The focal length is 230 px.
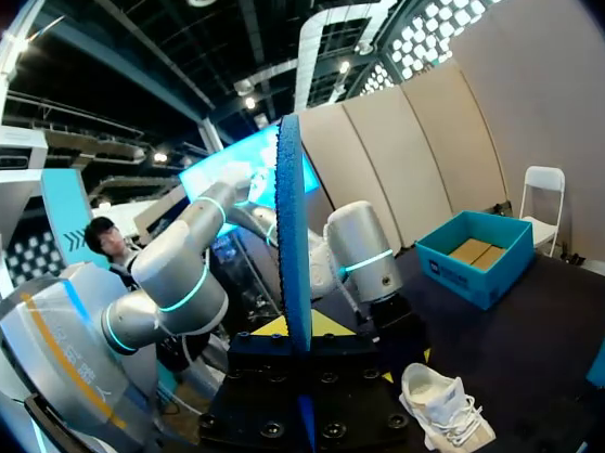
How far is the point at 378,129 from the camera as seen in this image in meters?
2.193

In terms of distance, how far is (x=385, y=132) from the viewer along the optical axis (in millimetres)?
2203

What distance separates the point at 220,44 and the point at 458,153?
427.3 centimetres

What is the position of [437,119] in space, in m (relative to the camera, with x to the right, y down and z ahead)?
(1.539, -1.223, 2.071)

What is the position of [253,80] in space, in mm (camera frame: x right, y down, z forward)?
(-1099, -3239, 4246)

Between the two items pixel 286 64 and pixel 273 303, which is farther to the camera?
pixel 286 64

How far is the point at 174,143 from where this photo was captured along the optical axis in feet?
15.854

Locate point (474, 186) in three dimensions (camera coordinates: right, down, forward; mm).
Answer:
(2062, -479, 2148)

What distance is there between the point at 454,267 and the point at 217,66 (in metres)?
5.135

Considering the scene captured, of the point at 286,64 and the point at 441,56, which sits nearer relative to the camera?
the point at 441,56

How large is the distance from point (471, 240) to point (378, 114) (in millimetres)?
1868

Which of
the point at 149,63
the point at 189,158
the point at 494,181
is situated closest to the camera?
the point at 494,181

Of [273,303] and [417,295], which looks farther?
[273,303]

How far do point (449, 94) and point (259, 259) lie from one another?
2841mm

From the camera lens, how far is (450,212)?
2426 mm

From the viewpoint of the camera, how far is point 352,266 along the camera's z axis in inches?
15.91

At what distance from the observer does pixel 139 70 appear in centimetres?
235.8

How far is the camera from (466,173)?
2.138 metres

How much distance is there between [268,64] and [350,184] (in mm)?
3885

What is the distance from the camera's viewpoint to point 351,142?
2.159 m

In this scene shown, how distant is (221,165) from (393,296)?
5.683 feet

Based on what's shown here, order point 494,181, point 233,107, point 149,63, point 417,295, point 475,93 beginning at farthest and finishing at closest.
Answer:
point 233,107 → point 149,63 → point 494,181 → point 475,93 → point 417,295

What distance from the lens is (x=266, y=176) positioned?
1.832 meters
